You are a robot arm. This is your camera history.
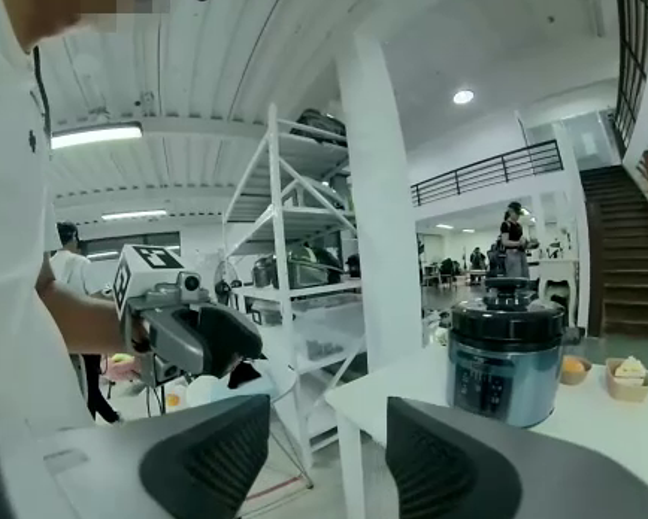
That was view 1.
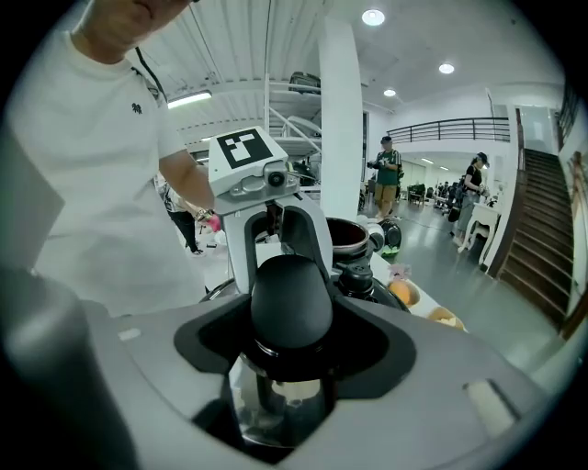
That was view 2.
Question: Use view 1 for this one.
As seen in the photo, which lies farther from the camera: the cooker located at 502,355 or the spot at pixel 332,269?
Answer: the spot at pixel 332,269

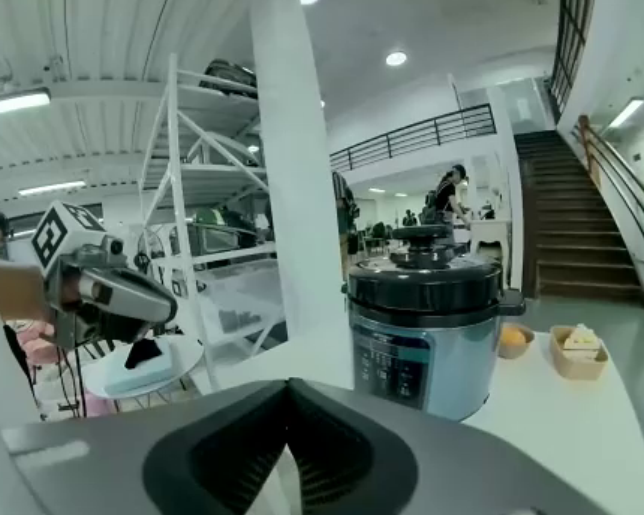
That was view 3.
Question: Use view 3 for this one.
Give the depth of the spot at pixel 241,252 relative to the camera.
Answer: 1078 millimetres

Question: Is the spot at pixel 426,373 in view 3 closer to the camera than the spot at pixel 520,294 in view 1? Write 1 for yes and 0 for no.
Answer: 1

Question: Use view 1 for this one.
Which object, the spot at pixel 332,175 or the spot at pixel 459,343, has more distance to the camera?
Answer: the spot at pixel 332,175

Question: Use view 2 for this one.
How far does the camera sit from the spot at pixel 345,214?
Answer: 1091 millimetres

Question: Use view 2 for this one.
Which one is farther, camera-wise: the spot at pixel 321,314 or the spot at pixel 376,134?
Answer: the spot at pixel 376,134

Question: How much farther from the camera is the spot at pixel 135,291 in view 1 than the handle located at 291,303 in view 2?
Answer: 104 millimetres

